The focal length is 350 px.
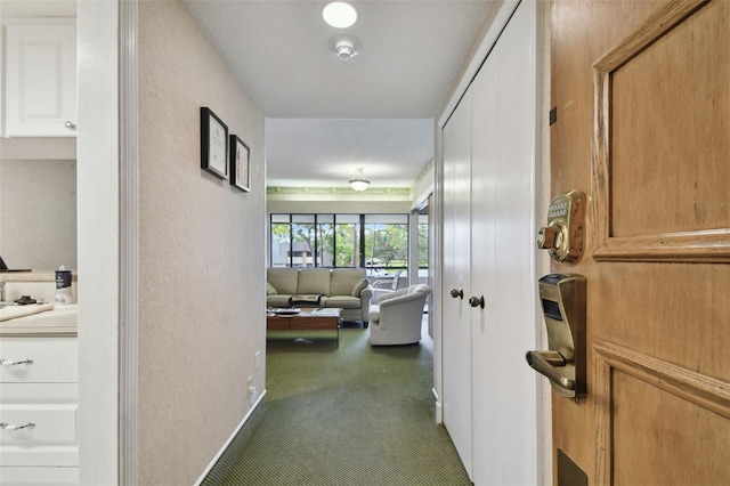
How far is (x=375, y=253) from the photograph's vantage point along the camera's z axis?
7414 millimetres

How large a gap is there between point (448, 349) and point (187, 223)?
1672 mm

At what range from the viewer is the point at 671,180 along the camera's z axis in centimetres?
38

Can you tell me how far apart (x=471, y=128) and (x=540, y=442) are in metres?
1.34

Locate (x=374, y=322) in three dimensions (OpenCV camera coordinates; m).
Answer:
(0.12, 0.99, 4.34)

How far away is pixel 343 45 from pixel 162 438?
1899 millimetres

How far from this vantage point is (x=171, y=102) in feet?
4.60

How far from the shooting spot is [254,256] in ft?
8.29

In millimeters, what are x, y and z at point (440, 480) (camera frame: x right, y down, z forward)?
(392, 1228, 1787)

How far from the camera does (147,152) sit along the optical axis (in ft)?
4.10

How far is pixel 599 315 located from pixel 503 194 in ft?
2.87

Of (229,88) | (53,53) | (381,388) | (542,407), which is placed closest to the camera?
(542,407)

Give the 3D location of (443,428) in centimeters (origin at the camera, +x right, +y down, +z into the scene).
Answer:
(52, 123, 230)

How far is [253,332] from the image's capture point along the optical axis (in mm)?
2480

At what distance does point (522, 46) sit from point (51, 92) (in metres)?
1.94

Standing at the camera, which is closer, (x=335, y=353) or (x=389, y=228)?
(x=335, y=353)

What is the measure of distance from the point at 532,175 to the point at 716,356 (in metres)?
0.80

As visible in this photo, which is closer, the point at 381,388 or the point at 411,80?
the point at 411,80

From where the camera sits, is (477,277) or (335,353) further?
(335,353)

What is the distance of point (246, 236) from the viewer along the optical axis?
2346mm

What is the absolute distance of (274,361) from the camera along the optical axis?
3.72m

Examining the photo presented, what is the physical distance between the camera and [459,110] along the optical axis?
1.96 meters

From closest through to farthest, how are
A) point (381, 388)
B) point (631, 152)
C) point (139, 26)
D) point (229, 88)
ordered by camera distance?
1. point (631, 152)
2. point (139, 26)
3. point (229, 88)
4. point (381, 388)
